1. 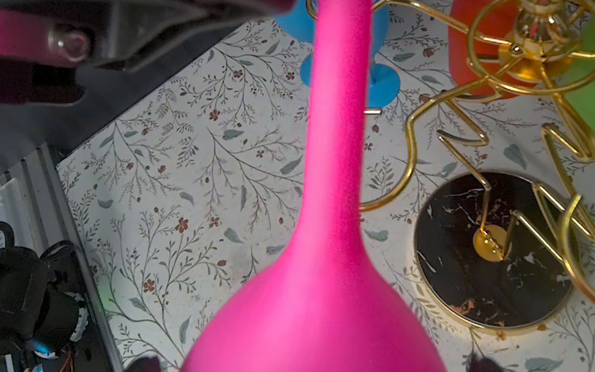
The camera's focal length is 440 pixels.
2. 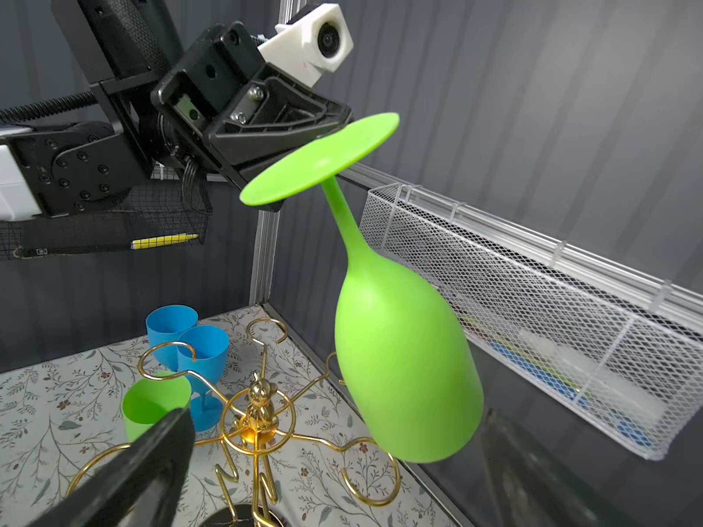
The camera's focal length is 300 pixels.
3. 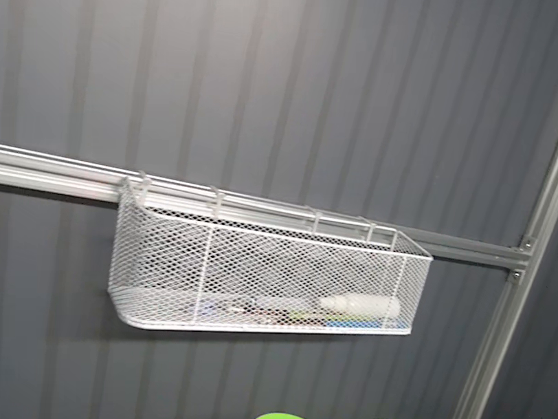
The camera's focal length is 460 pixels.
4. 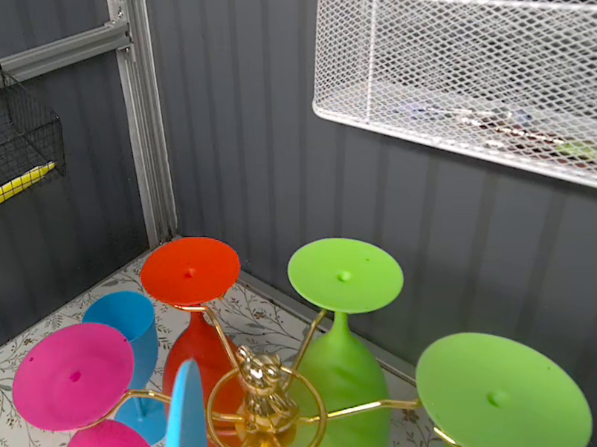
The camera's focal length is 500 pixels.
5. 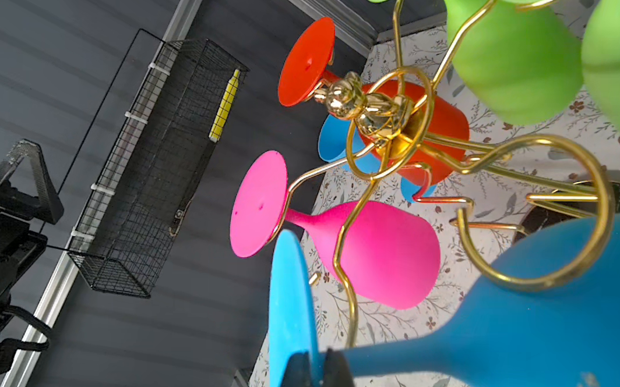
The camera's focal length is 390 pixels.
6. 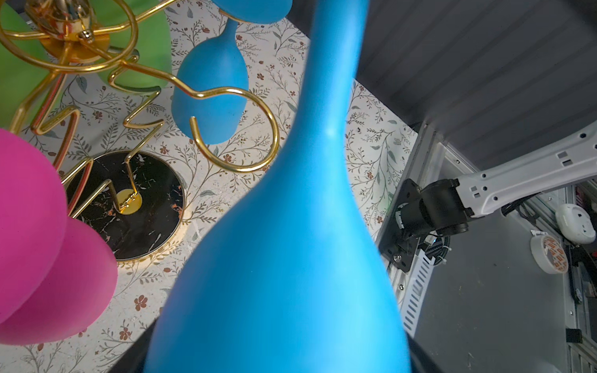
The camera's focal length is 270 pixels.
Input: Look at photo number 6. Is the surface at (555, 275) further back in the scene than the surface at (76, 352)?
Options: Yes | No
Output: Yes
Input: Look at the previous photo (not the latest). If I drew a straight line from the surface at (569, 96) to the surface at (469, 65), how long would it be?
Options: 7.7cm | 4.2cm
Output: 7.7cm
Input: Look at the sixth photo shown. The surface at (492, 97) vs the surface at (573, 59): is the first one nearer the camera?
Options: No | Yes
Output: No
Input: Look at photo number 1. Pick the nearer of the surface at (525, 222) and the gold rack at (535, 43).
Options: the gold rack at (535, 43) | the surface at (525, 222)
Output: the gold rack at (535, 43)
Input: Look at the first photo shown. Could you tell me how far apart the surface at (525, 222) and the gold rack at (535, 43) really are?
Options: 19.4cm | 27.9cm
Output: 27.9cm
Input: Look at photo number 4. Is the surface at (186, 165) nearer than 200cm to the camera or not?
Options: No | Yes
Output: Yes
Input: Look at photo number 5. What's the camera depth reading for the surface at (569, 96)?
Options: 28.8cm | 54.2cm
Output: 28.8cm
